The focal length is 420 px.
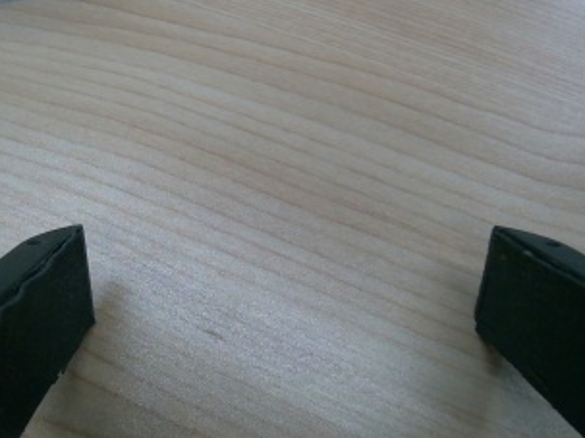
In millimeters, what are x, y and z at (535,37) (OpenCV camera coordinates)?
(80, -60, 148)

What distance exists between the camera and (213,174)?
112mm

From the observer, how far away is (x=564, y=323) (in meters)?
0.072

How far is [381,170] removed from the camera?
11.8cm

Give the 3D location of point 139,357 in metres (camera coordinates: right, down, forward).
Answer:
(-0.034, 0.031, 0.089)

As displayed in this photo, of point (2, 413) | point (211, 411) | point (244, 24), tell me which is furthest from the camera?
point (244, 24)

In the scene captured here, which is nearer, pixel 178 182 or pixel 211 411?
pixel 211 411

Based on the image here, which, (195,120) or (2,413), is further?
(195,120)

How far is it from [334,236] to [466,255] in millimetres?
32

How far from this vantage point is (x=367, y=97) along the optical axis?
13.0 cm

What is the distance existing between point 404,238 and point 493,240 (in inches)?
1.03

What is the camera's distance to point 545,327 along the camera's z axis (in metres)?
0.076

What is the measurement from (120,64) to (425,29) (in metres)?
0.102

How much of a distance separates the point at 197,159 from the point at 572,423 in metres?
0.096

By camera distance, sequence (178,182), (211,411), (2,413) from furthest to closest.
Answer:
(178,182) → (211,411) → (2,413)

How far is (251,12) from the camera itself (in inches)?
5.65

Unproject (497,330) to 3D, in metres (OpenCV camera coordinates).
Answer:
(0.040, 0.022, 0.087)

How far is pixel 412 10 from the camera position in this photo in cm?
15.0

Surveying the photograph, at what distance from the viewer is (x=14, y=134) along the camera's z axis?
0.113m

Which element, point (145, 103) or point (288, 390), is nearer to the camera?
point (288, 390)

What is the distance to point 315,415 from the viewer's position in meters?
0.088

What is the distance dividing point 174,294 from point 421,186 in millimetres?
70
